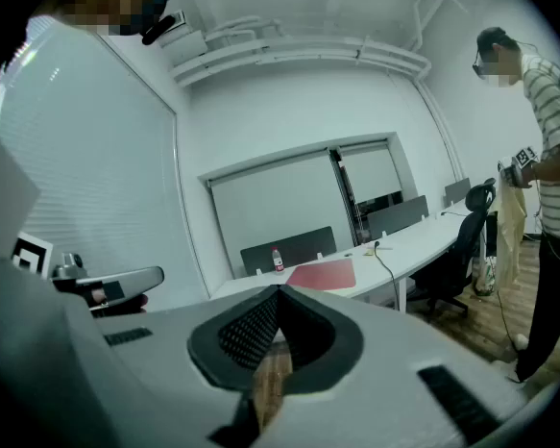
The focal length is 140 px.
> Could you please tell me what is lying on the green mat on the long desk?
The flat mat-like item on the long desk is actually red, not green.
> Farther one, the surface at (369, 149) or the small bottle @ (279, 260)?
surface at (369, 149)
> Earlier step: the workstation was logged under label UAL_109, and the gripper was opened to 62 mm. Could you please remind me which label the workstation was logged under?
It was UAL_109.
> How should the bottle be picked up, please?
Grip it gently around the middle, keeping it upright.
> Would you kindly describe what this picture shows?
A wide-angle view from a gripper shows an office-like room with a long white desk, dark dividers, a black chair, white pipes overhead and a person in a striped shirt standing on the right.
